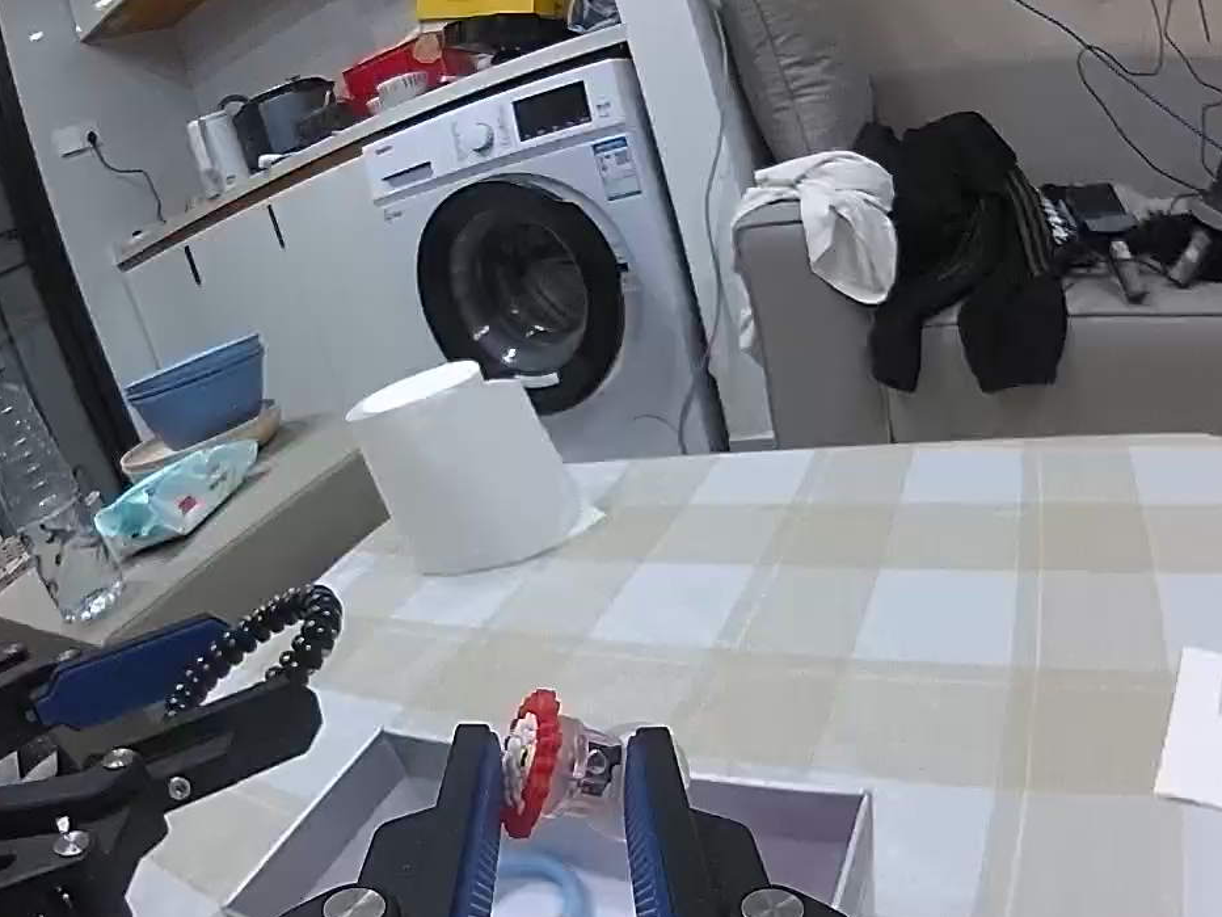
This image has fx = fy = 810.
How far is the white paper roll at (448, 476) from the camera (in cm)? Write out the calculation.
Real size ~ 11.7 cm
Edge pixels: (387, 507), (543, 429)
Apparent size = sqrt((543 - 387)**2 + (507 - 429)**2) = 174 px
Distance = focal length * real size / apparent size = 810 * 11.7 / 174 = 54.5 cm
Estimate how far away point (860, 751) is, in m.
0.299
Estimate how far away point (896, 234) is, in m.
1.016
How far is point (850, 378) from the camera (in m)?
1.106
